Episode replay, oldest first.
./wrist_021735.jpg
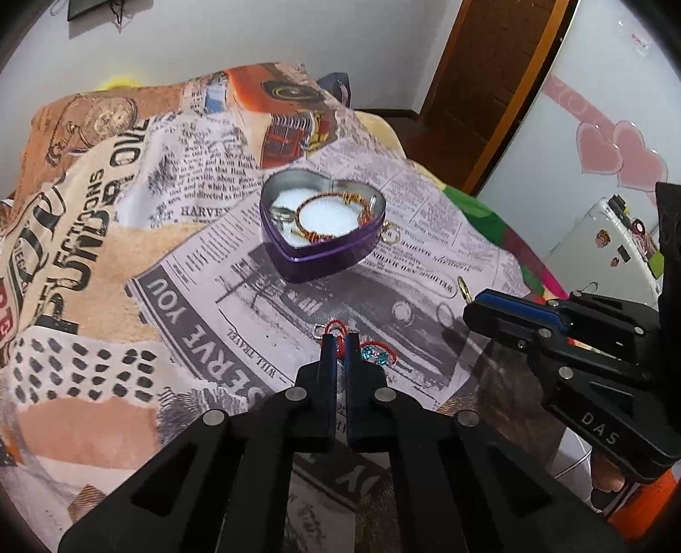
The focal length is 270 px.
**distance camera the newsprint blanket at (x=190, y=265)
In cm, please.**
The newsprint blanket at (x=190, y=265) lies at roughly 18.1 centimetres from the camera.

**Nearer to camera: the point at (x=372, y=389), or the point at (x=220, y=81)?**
Of the point at (x=372, y=389) and the point at (x=220, y=81), the one in front from the camera's view is the point at (x=372, y=389).

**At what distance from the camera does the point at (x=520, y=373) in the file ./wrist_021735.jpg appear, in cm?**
The point at (x=520, y=373) in the file ./wrist_021735.jpg sits 15.5 centimetres from the camera.

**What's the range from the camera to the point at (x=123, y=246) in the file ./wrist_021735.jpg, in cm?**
The camera sees the point at (x=123, y=246) in the file ./wrist_021735.jpg at a depth of 16.4 centimetres.

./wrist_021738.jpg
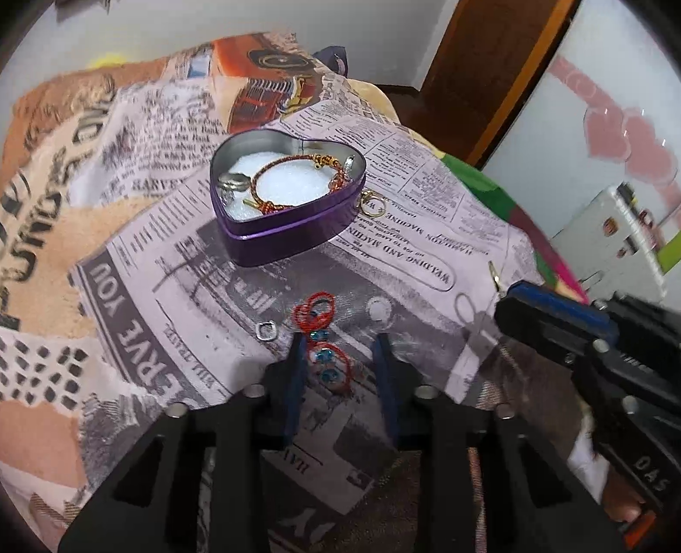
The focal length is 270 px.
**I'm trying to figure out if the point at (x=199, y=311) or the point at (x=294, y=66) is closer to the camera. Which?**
Of the point at (x=199, y=311) and the point at (x=294, y=66), the shallower in depth is the point at (x=199, y=311).

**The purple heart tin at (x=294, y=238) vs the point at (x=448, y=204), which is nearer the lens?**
Of the purple heart tin at (x=294, y=238) and the point at (x=448, y=204), the one in front from the camera's view is the purple heart tin at (x=294, y=238).

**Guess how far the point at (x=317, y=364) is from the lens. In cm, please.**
The point at (x=317, y=364) has a depth from the camera of 11.5 centimetres.

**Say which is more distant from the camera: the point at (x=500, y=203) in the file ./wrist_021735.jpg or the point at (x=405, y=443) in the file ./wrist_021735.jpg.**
Seen from the camera, of the point at (x=500, y=203) in the file ./wrist_021735.jpg and the point at (x=405, y=443) in the file ./wrist_021735.jpg the further one is the point at (x=500, y=203) in the file ./wrist_021735.jpg.

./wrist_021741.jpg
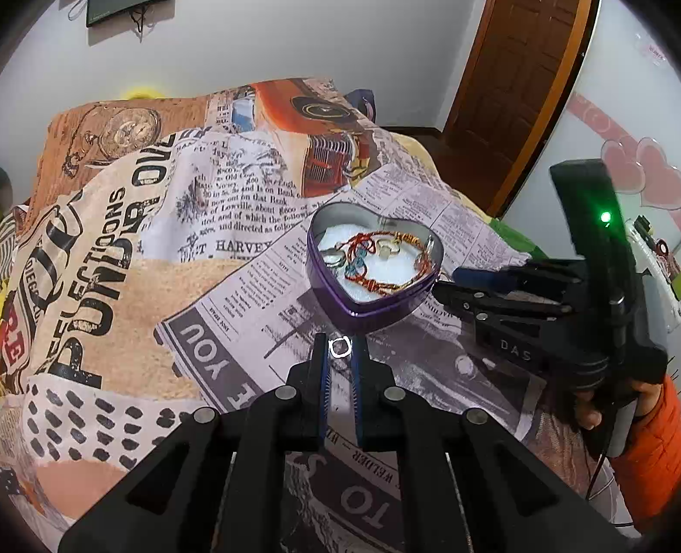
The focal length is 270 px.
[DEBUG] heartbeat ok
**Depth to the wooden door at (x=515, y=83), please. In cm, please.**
From the lens, the wooden door at (x=515, y=83) is about 108.3 centimetres away.

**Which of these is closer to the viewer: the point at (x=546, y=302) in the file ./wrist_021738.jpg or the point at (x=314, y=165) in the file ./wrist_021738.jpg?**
Of the point at (x=546, y=302) in the file ./wrist_021738.jpg and the point at (x=314, y=165) in the file ./wrist_021738.jpg, the one in front from the camera's view is the point at (x=546, y=302) in the file ./wrist_021738.jpg.

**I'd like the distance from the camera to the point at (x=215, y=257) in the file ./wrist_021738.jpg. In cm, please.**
The point at (x=215, y=257) in the file ./wrist_021738.jpg has a depth from the camera of 14.0 centimetres.

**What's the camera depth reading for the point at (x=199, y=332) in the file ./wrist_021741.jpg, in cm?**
The distance from the camera to the point at (x=199, y=332) in the file ./wrist_021741.jpg comes out to 15.5 centimetres.

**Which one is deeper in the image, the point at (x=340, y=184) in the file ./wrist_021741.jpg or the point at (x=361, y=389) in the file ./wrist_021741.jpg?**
Ranking the point at (x=361, y=389) in the file ./wrist_021741.jpg and the point at (x=340, y=184) in the file ./wrist_021741.jpg by depth, the farther comes out as the point at (x=340, y=184) in the file ./wrist_021741.jpg.

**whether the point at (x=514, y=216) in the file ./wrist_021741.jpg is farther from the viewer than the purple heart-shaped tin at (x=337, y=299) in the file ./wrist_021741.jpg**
yes

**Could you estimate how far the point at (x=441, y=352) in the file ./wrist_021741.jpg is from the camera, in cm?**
From where the picture was taken, the point at (x=441, y=352) in the file ./wrist_021741.jpg is about 15.7 centimetres away.

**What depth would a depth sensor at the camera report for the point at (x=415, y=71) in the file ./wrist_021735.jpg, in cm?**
Seen from the camera, the point at (x=415, y=71) in the file ./wrist_021735.jpg lies at a depth of 150.6 centimetres.

